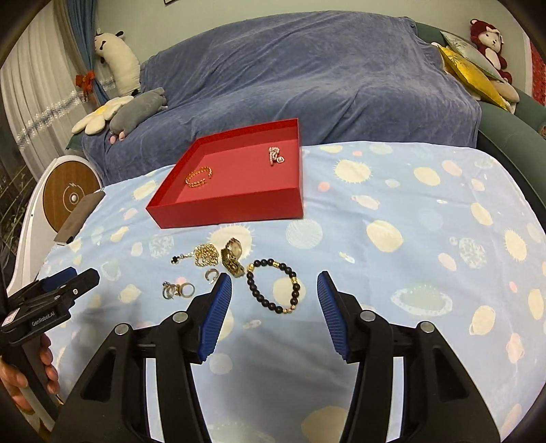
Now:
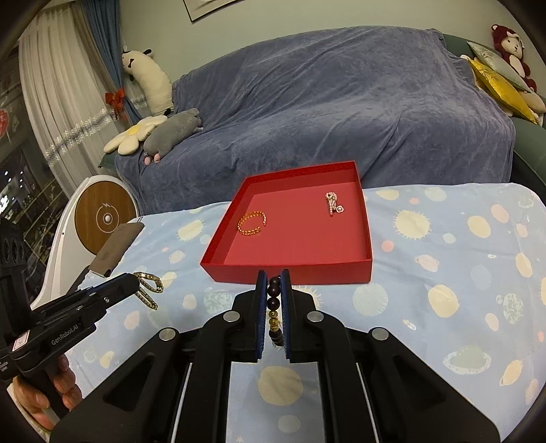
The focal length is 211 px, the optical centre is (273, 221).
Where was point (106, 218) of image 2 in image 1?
[73, 198]
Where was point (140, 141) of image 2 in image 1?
[106, 121]
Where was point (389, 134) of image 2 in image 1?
[345, 106]
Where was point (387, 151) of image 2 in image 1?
[343, 122]
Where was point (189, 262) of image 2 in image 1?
[140, 216]
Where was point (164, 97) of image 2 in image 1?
[132, 79]
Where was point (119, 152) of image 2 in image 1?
[86, 132]
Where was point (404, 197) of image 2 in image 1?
[348, 150]
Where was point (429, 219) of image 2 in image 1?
[371, 167]
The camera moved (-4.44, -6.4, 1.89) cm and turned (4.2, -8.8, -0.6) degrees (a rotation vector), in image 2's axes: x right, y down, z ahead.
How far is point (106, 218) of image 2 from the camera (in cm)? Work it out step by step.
Match in image 1: (73, 198)
Lens distortion: too large to triangulate
Depth ≈ 93.8 cm
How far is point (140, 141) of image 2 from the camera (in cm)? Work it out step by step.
Match in image 1: (106, 121)
Lens distortion: too large to triangulate
Depth ≈ 110.0 cm
